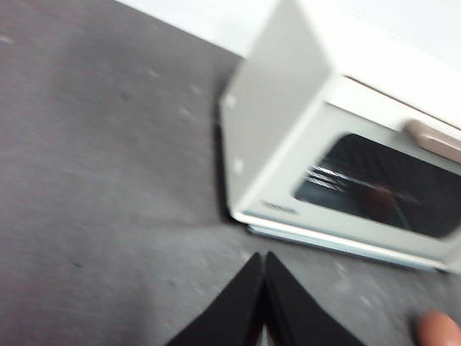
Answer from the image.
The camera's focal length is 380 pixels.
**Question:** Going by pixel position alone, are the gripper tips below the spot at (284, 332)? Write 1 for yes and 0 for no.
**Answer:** 0

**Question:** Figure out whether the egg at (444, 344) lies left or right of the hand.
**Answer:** right

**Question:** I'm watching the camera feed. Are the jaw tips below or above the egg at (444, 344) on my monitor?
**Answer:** above

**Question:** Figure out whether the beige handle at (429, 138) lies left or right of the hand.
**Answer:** right

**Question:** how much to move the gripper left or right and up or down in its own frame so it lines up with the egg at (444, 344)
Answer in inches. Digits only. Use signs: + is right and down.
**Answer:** [7.2, 9.2]

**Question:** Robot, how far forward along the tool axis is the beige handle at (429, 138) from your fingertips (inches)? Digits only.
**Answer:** 7.0

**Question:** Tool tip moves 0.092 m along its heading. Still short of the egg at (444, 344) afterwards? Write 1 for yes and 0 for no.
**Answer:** 1

